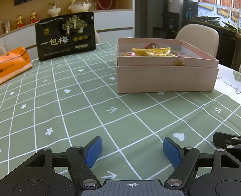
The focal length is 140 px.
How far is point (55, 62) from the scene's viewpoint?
45.0cm

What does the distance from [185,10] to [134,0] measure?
108.6cm

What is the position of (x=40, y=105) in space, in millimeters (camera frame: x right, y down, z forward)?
(-149, 12, 239)

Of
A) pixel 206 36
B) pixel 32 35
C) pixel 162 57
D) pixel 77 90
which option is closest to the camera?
pixel 162 57

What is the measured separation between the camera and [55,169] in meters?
0.129

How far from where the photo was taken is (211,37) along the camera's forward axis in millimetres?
775

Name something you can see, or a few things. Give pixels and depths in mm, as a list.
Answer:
- black plum bag (65, 36): 491 mm
- green checked tablecloth (85, 114): 216 mm
- orange tissue pack (10, 66): 369 mm

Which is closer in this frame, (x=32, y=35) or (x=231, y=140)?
(x=231, y=140)

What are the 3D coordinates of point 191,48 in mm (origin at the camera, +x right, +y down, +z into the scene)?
(185, -136, 335)

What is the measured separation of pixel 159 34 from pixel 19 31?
6.387 feet

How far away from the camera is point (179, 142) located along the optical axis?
0.529 feet

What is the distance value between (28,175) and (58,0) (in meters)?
1.579

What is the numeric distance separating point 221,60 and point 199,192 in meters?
2.092

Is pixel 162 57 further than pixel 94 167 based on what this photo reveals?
Yes

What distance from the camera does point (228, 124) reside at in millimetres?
175

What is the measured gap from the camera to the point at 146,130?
18.1cm

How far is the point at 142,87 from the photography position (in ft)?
0.828

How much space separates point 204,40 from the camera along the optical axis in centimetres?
82.9
